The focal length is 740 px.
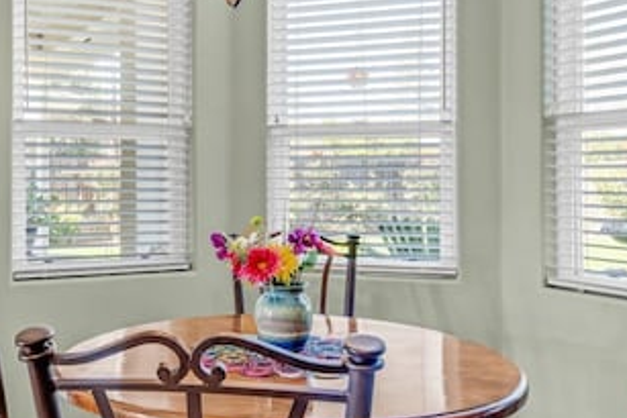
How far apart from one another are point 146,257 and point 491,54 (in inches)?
62.6

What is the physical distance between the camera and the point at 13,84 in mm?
2672

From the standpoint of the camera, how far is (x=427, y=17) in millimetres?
3065

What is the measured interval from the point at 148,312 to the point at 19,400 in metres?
0.61

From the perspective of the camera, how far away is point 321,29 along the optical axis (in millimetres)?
3172

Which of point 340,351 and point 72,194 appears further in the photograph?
point 72,194

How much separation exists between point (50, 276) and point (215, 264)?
2.31 ft

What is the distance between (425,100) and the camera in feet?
10.1

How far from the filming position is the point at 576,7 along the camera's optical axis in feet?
9.10

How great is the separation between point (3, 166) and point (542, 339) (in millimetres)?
2078

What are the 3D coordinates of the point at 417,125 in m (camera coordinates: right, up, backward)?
(0.40, 0.34, -3.09)

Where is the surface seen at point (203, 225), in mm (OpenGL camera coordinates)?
(-473, -69, -3121)

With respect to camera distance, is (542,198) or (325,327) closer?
(325,327)

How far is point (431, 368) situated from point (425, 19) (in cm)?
169

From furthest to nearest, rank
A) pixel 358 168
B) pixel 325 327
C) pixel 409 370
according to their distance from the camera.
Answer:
pixel 358 168, pixel 325 327, pixel 409 370

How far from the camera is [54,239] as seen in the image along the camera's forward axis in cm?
280

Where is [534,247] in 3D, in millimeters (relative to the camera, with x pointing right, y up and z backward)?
(788, -140, -2893)

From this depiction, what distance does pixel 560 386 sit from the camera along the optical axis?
279cm

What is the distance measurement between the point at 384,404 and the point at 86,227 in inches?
69.1

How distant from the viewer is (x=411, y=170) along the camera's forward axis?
10.2 feet

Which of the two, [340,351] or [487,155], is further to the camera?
[487,155]

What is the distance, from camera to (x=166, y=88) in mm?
3065

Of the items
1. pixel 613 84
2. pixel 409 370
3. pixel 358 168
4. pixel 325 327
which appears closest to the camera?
pixel 409 370
